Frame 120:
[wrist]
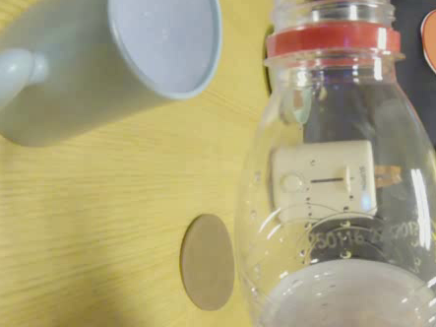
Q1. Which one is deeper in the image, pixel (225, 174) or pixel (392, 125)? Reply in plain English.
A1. That would be pixel (225, 174).

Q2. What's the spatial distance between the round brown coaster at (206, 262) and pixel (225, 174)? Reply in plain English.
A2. Around 13.7 centimetres.

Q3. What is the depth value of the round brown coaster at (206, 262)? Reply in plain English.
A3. It's about 36.0 centimetres away.

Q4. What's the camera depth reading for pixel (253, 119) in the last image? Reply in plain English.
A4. Around 53.3 centimetres.

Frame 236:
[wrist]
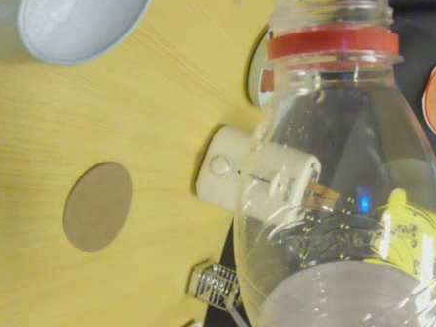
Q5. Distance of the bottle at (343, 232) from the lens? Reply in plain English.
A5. Close to 6.9 centimetres.

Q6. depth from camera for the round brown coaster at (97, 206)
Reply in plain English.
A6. Roughly 35.2 centimetres from the viewpoint.

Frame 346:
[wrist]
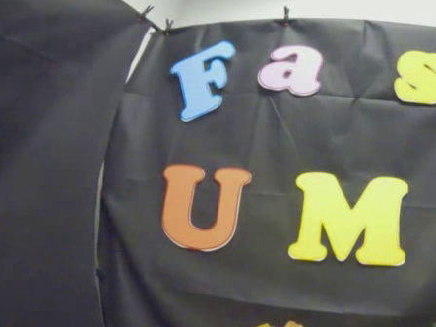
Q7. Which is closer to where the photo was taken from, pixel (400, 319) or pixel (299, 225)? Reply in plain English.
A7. Looks like pixel (400, 319).

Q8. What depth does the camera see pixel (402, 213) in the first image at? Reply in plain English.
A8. It's 6.5 centimetres away.

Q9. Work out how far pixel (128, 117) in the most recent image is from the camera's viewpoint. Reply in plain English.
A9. About 134.7 centimetres from the camera.

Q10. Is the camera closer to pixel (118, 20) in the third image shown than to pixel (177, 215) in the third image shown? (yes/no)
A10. no

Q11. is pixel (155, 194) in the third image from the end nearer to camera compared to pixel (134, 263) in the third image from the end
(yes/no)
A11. no

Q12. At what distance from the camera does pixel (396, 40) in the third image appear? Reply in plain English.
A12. Pixel (396, 40) in the third image sits about 103.4 centimetres away.

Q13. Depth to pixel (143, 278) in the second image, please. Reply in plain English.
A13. About 47.9 centimetres from the camera.

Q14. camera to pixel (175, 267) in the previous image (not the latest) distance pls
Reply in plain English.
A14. The depth is 57.0 centimetres.

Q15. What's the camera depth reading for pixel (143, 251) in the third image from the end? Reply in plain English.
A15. I'd say 28.2 centimetres.

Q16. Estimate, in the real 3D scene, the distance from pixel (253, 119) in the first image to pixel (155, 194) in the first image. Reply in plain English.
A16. Roughly 27.6 centimetres.

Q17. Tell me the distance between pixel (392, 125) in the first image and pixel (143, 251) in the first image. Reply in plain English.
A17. roughly 26.0 centimetres

